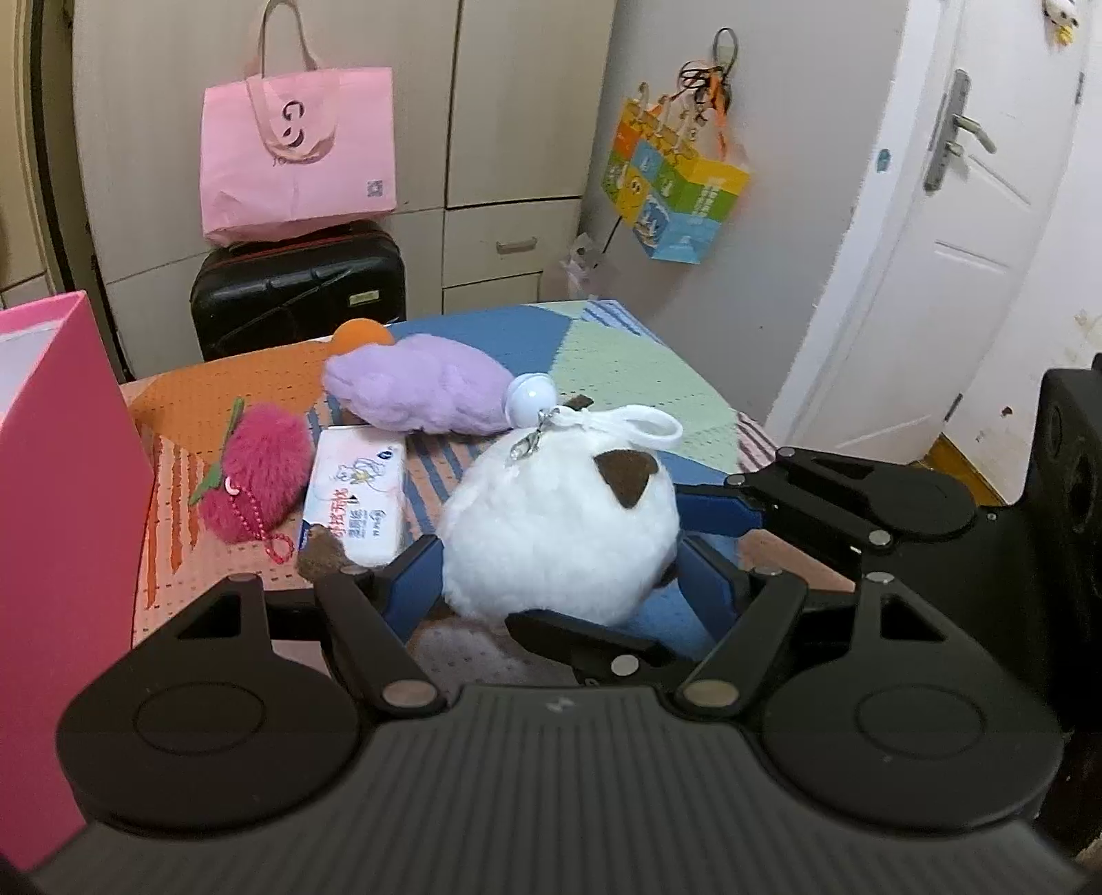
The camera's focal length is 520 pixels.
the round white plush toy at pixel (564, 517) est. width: 7.4 cm
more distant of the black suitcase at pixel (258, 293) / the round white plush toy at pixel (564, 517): The black suitcase
